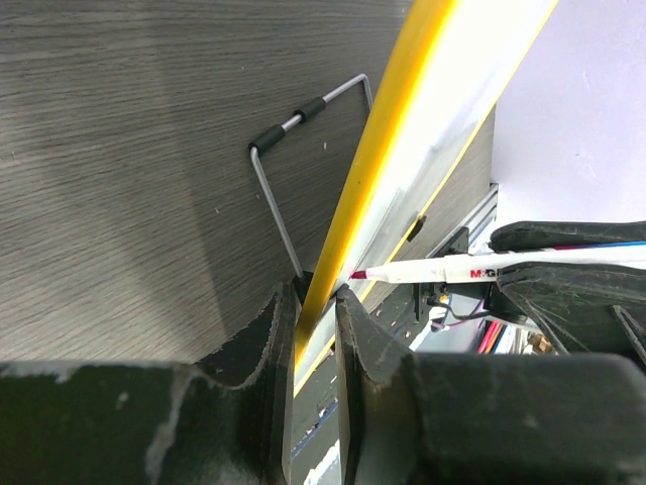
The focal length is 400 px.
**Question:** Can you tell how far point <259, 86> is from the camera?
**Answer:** 24.4 cm.

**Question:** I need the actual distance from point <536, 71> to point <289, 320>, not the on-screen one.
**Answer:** 73.6 cm.

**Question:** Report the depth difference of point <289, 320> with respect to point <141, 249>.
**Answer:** -9.2 cm.

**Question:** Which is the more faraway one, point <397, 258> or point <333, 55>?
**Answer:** Point <397, 258>.

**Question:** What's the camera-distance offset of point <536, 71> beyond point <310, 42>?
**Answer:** 38.9 cm.

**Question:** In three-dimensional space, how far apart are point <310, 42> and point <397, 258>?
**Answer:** 25.9 cm.

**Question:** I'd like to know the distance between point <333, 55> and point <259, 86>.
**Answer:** 8.4 cm.

